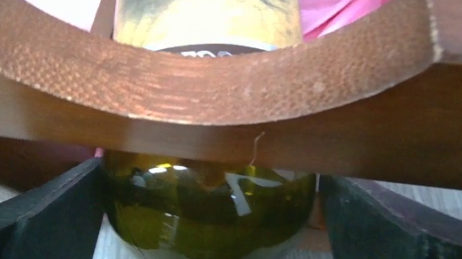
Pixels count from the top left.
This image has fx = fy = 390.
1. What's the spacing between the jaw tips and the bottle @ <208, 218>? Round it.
About 5 cm.
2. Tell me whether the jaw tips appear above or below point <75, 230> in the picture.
Above.
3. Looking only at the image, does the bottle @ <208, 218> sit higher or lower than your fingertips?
Lower.
